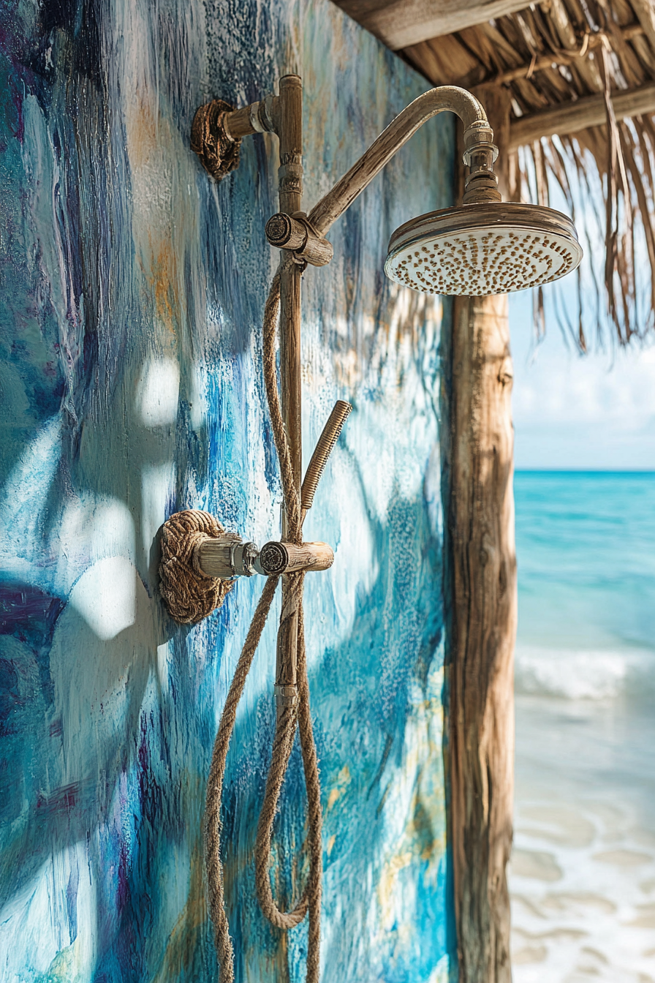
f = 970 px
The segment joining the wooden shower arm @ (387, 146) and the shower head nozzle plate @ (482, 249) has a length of 198 mm.
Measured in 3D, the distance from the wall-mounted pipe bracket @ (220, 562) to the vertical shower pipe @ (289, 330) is 273 mm.
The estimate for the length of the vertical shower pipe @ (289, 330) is 670 mm.
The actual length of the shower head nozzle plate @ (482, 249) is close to 186 mm.
